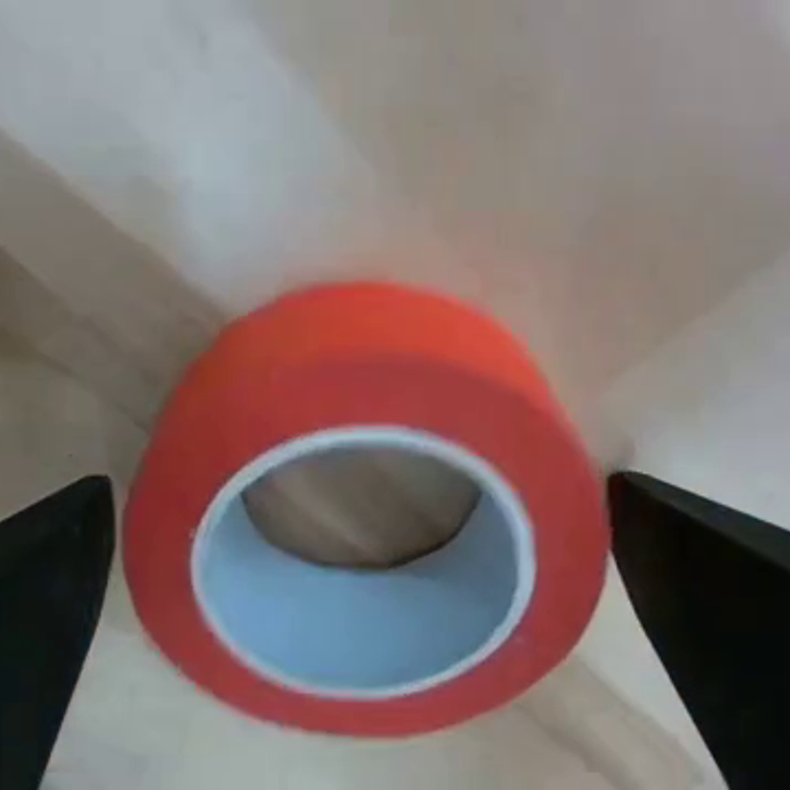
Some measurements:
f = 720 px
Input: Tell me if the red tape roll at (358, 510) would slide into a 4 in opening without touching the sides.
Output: Yes.
